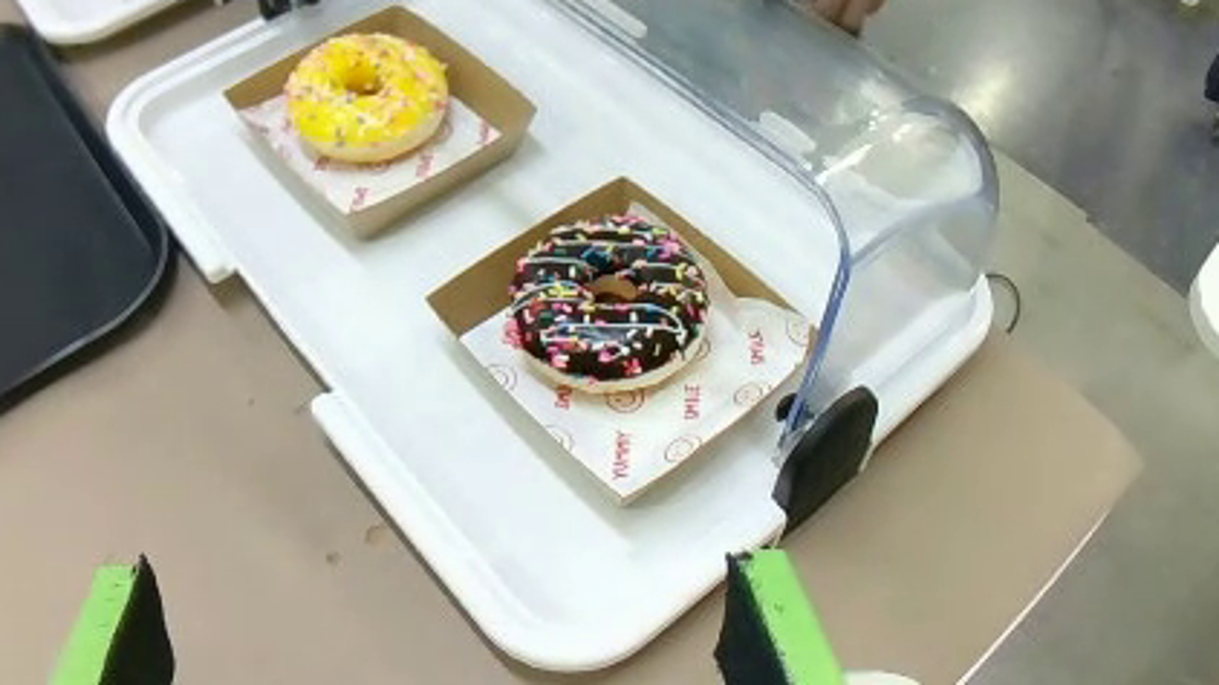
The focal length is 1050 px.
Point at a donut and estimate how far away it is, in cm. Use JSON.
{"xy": [608, 287], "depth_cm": 48.1}
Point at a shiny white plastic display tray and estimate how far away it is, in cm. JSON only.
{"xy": [570, 576], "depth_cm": 42.1}
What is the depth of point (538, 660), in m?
0.385
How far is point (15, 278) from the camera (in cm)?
54.7
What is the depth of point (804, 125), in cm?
34.9
